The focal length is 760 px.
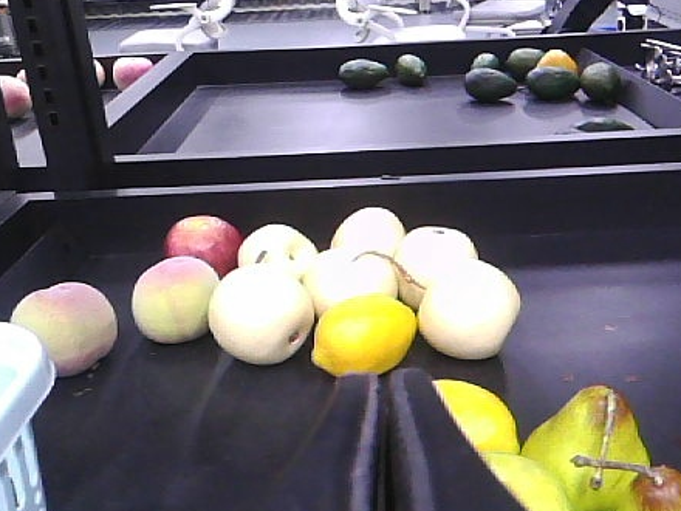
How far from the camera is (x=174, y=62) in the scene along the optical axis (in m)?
1.525

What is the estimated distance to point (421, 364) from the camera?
632 mm

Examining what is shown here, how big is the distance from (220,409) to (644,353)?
0.347 metres

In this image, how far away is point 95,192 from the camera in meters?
0.871

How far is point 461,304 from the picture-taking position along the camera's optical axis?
605 millimetres

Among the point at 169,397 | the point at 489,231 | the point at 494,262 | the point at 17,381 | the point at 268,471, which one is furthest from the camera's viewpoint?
the point at 489,231

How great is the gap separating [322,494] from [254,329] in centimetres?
54.1

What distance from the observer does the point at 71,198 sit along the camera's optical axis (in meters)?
0.861

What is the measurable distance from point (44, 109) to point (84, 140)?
0.053 meters

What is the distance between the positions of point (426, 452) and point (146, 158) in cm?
90.7

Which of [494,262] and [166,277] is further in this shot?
[494,262]

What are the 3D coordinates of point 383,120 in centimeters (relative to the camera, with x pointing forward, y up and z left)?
(132.3, 23.5, -7.3)

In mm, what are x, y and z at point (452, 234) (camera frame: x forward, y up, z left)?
(707, 19, -104)

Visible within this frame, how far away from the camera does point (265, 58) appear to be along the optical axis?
5.323 ft

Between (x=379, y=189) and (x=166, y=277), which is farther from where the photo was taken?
(x=379, y=189)

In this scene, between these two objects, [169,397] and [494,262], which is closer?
[169,397]

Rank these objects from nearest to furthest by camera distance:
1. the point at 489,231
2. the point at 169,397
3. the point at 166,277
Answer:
the point at 169,397 < the point at 166,277 < the point at 489,231

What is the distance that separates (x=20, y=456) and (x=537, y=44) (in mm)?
1426

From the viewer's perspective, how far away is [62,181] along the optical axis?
892 millimetres

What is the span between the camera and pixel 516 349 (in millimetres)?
647

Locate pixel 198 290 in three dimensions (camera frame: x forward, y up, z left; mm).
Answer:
(682, -31, 124)

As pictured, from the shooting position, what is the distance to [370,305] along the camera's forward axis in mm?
618

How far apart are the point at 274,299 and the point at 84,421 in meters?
0.169
